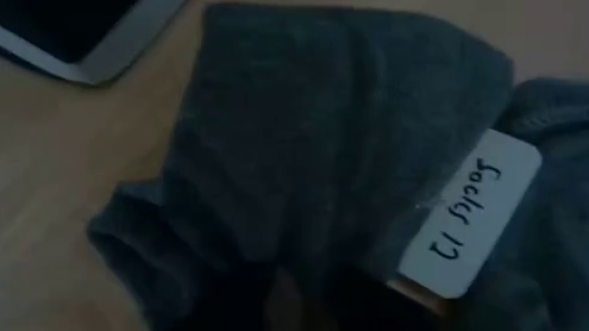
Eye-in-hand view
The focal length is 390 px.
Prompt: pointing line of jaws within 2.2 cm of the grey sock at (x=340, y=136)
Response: no

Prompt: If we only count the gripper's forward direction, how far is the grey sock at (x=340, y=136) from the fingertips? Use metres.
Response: approx. 0.013 m

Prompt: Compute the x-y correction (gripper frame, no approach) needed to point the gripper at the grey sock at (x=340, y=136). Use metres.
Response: 0.012 m to the right / 0.038 m up

